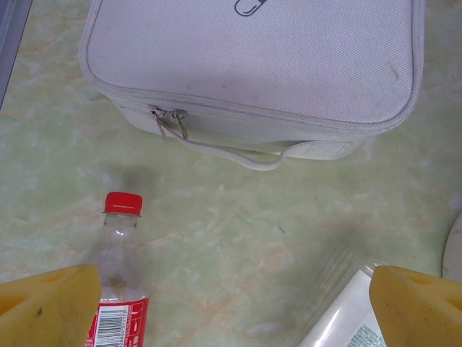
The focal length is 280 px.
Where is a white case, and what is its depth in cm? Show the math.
Pixel: (297, 79)
Opposite edges: (92, 84), (419, 84)
Size in pixels = 419 - 92 = 327 px
True size ~ 23.5 cm
Distance = focal length * true size / size in pixels = 280 * 23.5 / 327 = 20.1 cm
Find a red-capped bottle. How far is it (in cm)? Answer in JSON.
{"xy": [119, 322], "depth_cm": 20.3}
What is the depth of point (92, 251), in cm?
26.8
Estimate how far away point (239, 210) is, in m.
0.273
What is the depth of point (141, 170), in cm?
28.4
